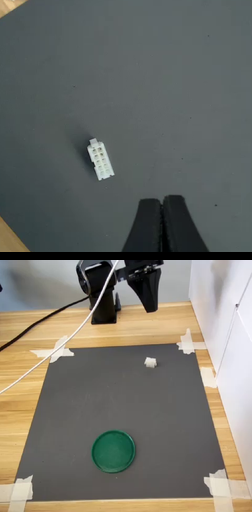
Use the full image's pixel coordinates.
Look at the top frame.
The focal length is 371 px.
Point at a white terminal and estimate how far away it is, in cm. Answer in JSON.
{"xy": [100, 158], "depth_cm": 26.6}
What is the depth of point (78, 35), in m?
0.277
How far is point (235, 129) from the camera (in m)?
0.306
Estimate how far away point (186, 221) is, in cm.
14.9
